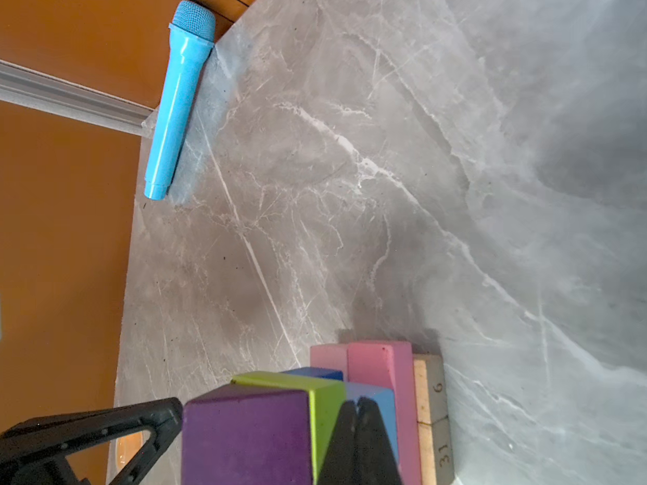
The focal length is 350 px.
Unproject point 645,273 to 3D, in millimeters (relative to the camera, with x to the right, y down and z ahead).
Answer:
(108, 10, 108)

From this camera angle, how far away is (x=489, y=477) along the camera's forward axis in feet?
0.477

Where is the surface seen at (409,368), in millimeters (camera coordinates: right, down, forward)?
(39, 52, 157)

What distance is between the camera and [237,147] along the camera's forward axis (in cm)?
35.6

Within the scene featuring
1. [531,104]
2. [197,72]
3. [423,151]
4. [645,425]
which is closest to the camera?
[645,425]

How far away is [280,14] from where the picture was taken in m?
0.312

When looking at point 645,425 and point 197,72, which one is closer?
point 645,425

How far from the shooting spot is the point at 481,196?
0.508ft

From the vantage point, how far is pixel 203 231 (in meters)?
0.400

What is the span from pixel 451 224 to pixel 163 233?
0.439 metres

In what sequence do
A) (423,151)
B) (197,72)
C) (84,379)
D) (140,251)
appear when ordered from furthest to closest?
(84,379) → (140,251) → (197,72) → (423,151)

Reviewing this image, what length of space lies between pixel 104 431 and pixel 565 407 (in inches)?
8.17

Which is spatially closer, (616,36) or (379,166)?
(616,36)

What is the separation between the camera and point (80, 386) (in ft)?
2.016

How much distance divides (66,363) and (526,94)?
713 mm

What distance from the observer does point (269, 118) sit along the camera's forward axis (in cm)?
31.0

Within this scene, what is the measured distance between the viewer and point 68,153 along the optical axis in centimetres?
63.1

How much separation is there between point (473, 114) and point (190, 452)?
17.2cm

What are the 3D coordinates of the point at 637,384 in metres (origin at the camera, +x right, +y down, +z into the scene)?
(0.104, 0.044, 0.109)

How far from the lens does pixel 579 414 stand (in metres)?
0.122

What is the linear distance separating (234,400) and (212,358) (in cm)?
24.9

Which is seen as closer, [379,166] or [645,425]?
[645,425]

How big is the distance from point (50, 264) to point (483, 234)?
2.220 ft
